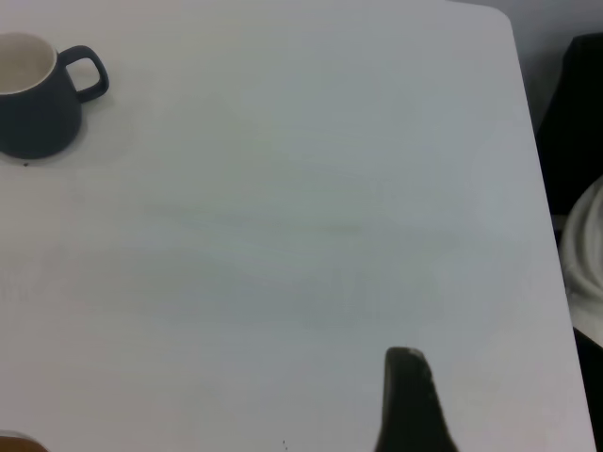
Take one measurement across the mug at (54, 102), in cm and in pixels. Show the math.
True size ≈ 9.7 cm
Opposite edges: (54, 50), (54, 153)
Size in pixels = 153 - 50 = 103 px
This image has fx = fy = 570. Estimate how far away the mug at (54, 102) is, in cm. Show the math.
Distance = focal length * true size / size in pixels = 570 * 9.7 / 103 = 53.7 cm
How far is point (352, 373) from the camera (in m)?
0.47
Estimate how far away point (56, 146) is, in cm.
54.0
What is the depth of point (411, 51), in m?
0.66
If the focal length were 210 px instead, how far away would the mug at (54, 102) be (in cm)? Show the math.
Distance = focal length * true size / size in pixels = 210 * 9.7 / 103 = 19.8 cm
